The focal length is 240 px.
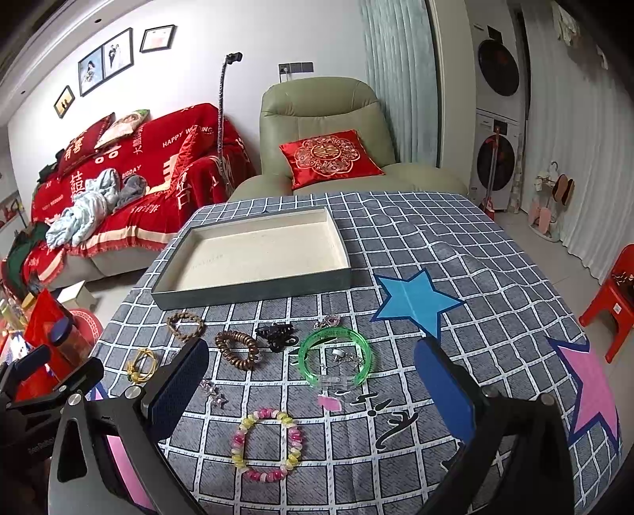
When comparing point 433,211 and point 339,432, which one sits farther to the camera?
point 433,211

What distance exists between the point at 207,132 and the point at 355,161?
90.6cm

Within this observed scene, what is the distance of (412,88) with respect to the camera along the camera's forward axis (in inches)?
37.69

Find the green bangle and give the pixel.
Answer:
(335,361)

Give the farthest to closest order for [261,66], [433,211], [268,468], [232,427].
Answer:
1. [261,66]
2. [433,211]
3. [232,427]
4. [268,468]

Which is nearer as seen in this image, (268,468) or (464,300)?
(268,468)

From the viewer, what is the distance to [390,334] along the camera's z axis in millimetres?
259

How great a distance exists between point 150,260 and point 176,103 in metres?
1.273

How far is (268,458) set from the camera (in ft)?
0.531

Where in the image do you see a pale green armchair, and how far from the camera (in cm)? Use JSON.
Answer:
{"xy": [321, 131], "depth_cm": 120.5}

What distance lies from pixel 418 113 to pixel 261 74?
3.854 ft

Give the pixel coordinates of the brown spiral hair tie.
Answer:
[237,350]

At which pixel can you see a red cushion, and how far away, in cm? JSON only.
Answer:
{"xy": [327, 157], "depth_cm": 102.9}

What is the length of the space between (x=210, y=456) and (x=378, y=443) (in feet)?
0.493

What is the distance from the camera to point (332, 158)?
3.356ft

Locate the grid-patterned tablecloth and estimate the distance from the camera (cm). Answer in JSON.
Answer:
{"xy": [456, 246], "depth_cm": 38.7}

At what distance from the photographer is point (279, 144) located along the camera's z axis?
3.984 feet

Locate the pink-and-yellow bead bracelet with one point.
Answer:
(270,446)

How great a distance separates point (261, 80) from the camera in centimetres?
137.6

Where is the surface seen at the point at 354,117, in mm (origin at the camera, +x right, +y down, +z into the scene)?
(260, -897, 1210)

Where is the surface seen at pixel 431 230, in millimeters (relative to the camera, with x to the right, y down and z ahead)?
(237, -78, 434)

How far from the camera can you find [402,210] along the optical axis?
0.505 m

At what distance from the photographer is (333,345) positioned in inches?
10.14
